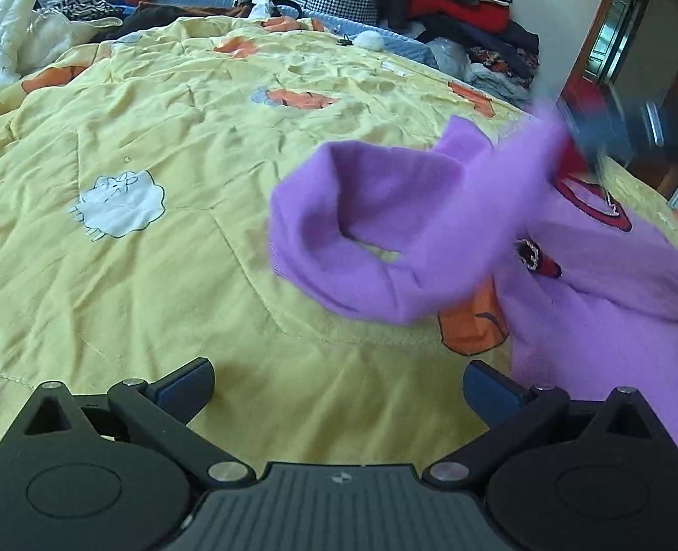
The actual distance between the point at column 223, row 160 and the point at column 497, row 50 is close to 198.2 cm.
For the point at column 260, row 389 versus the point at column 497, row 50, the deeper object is the point at column 497, row 50.
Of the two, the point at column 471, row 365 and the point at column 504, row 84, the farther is the point at column 504, row 84.
